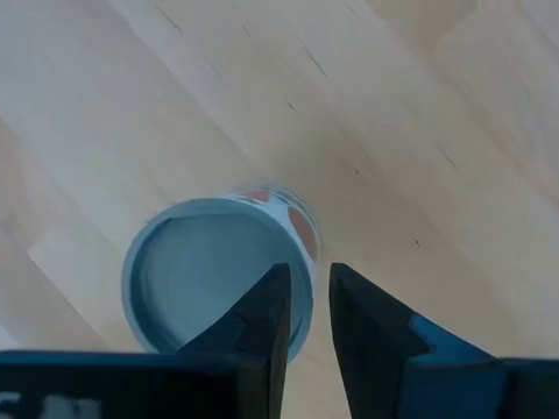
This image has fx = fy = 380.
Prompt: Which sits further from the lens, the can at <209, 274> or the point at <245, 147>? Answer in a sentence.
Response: That would be the point at <245, 147>.

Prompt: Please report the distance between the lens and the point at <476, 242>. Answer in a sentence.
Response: The depth is 18.9 centimeters.

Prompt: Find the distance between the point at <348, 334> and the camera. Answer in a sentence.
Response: I'd say 8.5 centimeters.

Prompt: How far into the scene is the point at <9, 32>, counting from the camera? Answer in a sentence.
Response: The depth is 21.3 centimeters.

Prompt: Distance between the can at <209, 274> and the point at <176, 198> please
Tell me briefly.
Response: Best guess: 9.4 centimeters.

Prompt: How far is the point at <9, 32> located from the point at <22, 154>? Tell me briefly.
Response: Straight line: 7.0 centimeters.

